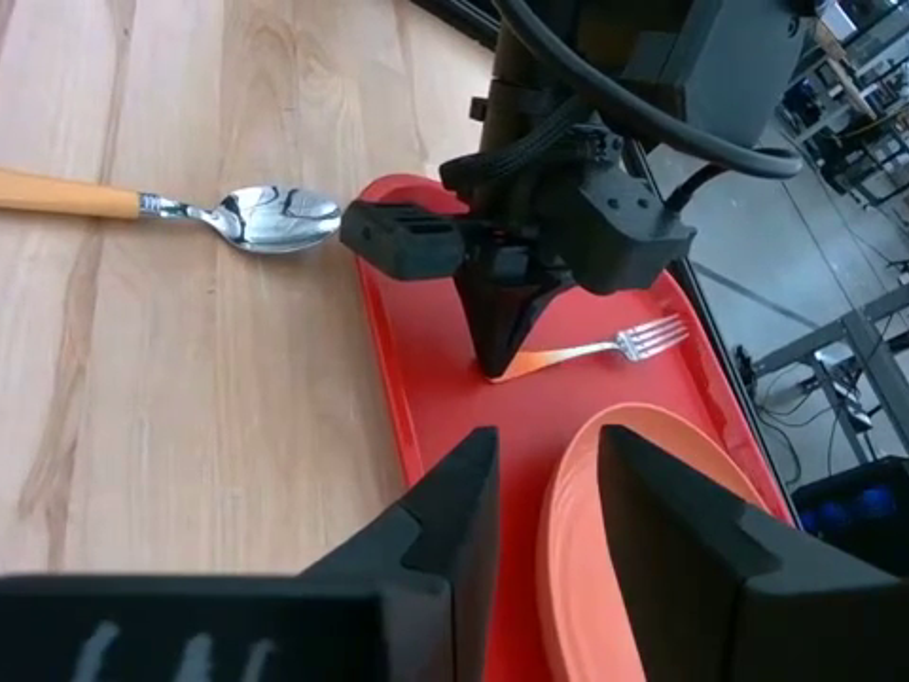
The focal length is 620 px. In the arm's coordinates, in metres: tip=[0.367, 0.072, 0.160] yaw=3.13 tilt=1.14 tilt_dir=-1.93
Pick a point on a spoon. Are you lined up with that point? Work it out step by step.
Spoon: at (271, 218)
Where the gripper would land if lowered straight down: (230, 631)
Offset right in the picture ≈ -0.032 m (measured parallel to the ground, though from here the point appears right of the landing spot)
Offset up in the picture ≈ 0.180 m
Picture right, in the arm's axes = (cos(yaw), sin(yaw)) = (cos(3.13), sin(3.13)) = (-1.000, 0.012)
Picture up, in the arm's axes = (-sin(yaw), cos(yaw)) = (-0.012, -1.000)
Move = offset right × picture right + offset up × picture up = -0.032 × (-1.000, 0.012) + 0.180 × (-0.012, -1.000) = (0.030, -0.180) m
Target = tip + move = (0.367, 0.072) + (0.030, -0.180) = (0.397, -0.108) m
Distance to move = √(0.030² + (-0.180)²) = 0.182 m
Lined up (within 0.02 m)? 0.182 ≥ 0.02, so no
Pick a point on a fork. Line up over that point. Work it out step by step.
Fork: at (639, 341)
Where the gripper would land if lowered straight down: (230, 631)
Offset right in the picture ≈ 0.262 m
Offset up in the picture ≈ 0.251 m
Picture right, in the arm's axes = (cos(yaw), sin(yaw)) = (cos(3.13), sin(3.13)) = (-1.000, 0.012)
Picture up, in the arm's axes = (-sin(yaw), cos(yaw)) = (-0.012, -1.000)
Move = offset right × picture right + offset up × picture up = 0.262 × (-1.000, 0.012) + 0.251 × (-0.012, -1.000) = (-0.265, -0.248) m
Target = tip + move = (0.367, 0.072) + (-0.265, -0.248) = (0.102, -0.176) m
Distance to move = √((-0.265)² + (-0.248)²) = 0.363 m
Lined up already (within 0.02 m)? 0.363 ≥ 0.02, so no
